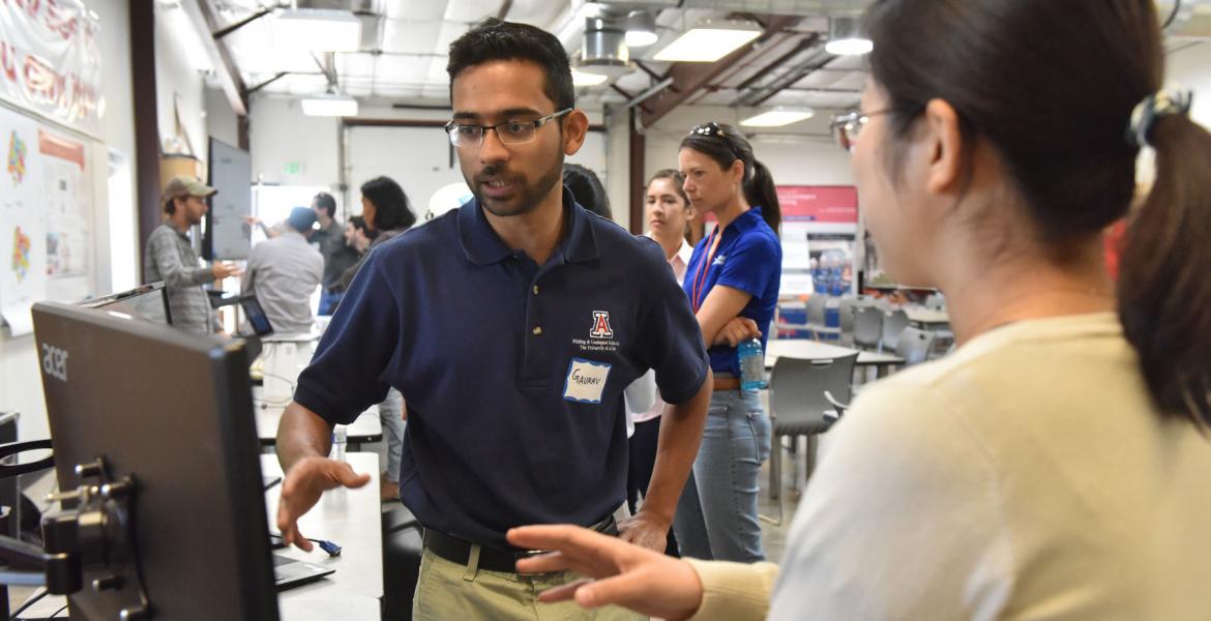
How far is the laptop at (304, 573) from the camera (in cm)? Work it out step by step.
Edges: (273, 559), (334, 573)
Actual span ≈ 12.5 cm
Span in the image = √((334 − 273)² + (573 − 559)²) = 63 px
Focal length ≈ 870 px
Depth = focal length × actual span / span in the image = 870 × 12.5 / 63 = 172.6 cm
